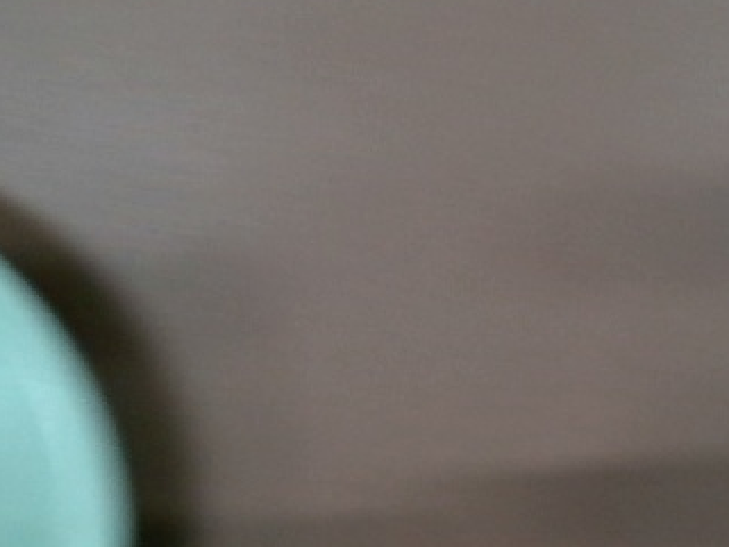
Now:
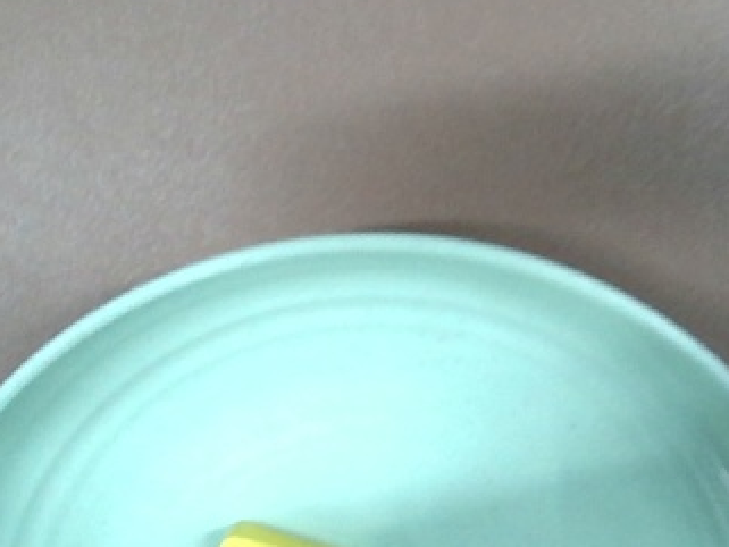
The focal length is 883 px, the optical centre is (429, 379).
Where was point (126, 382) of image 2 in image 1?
out of view
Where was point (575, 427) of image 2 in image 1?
out of view
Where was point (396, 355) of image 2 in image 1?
out of view
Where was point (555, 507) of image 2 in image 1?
out of view
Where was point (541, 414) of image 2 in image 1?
out of view
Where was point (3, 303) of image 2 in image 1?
out of view
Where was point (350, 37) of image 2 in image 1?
out of view
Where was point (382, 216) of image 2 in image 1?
out of view
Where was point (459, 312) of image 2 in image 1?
out of view
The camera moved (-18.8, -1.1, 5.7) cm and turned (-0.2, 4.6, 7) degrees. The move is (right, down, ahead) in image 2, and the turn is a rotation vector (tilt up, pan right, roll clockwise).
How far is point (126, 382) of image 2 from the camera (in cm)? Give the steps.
Same point in image 1: out of view, so can't triangulate
Depth by eye ≈ 17.8 cm
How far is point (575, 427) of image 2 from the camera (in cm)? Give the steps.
Same point in image 1: out of view, so can't triangulate
Depth by eye ≈ 18.9 cm
